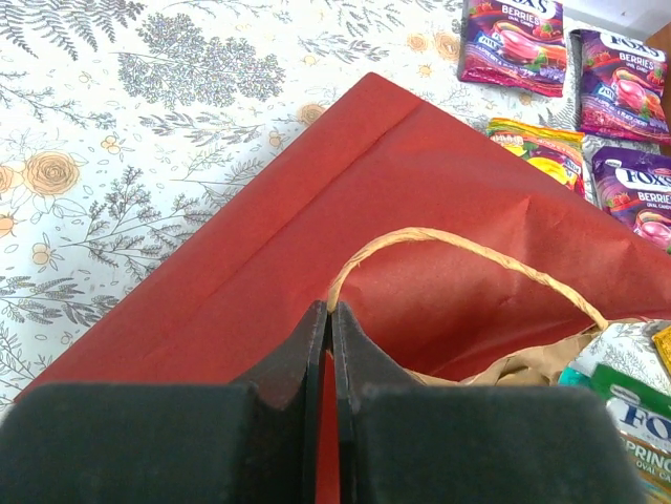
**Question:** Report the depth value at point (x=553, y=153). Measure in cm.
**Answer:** About 45.7 cm.

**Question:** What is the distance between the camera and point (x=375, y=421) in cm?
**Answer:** Approximately 3.5 cm.

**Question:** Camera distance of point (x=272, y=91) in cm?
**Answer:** About 40.6 cm from the camera.

